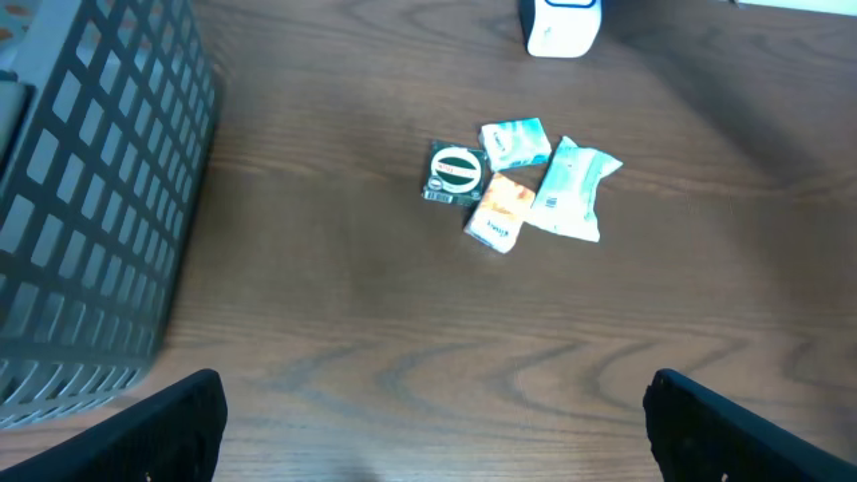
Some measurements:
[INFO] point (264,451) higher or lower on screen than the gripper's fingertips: lower
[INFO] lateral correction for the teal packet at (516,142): right
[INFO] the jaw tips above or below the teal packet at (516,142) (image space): below
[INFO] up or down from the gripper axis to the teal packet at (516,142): down
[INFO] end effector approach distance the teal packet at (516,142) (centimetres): 42.4
